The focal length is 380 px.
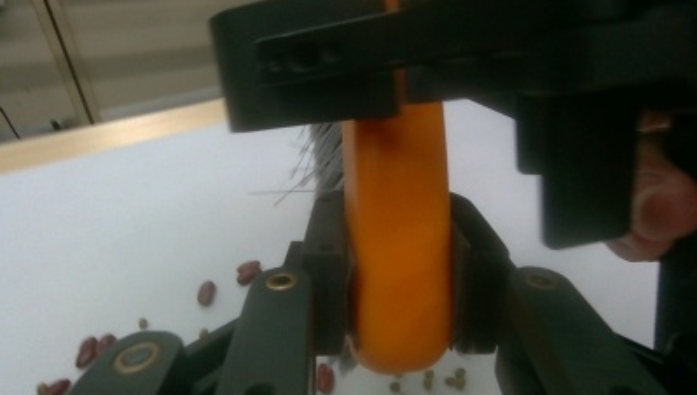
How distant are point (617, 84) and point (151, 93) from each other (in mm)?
1546

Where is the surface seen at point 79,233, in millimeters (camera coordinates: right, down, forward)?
(-184, 24, 259)

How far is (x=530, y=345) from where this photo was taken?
6.2cm

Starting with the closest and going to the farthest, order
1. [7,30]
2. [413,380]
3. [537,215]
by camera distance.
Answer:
1. [413,380]
2. [537,215]
3. [7,30]

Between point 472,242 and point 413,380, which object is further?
point 413,380

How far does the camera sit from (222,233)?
0.268m

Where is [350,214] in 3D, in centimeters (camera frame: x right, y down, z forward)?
(0.0, 0.4, 9.0)

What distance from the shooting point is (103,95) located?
4.185 feet

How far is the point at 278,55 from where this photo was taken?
83 millimetres

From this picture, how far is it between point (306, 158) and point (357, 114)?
0.267 meters

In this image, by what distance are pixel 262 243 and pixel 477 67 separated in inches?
8.54

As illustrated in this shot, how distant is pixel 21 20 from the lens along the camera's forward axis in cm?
104.8

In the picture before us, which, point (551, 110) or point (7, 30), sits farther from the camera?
point (7, 30)

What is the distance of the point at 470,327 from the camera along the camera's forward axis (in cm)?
8.1

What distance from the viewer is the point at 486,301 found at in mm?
79

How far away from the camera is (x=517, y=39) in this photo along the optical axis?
2.40 inches

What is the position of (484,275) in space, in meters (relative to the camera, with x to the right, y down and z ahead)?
(0.028, 0.016, 0.077)

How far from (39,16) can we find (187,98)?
0.473 metres

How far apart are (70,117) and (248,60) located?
1.458 m

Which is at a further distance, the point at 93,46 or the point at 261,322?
the point at 93,46

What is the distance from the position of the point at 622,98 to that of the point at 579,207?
0.072 ft

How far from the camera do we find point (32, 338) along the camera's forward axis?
19.7 cm

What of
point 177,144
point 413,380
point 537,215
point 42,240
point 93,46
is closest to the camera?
point 413,380
